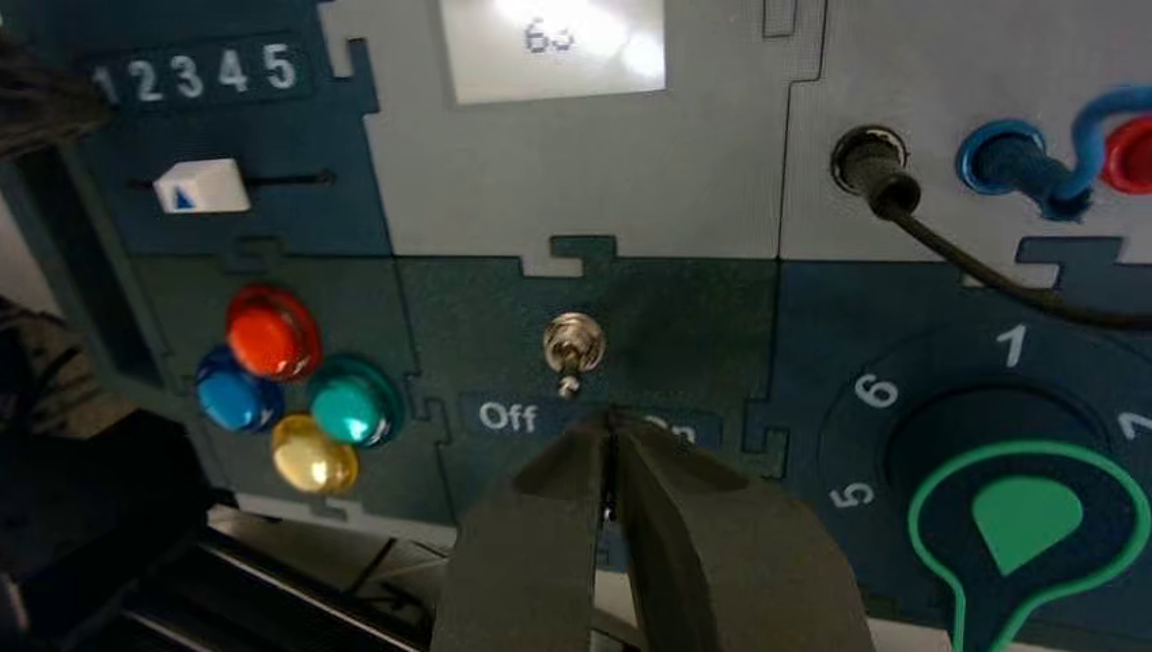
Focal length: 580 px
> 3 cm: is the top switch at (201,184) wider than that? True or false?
False.
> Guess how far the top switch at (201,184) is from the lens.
About 14.9 cm.
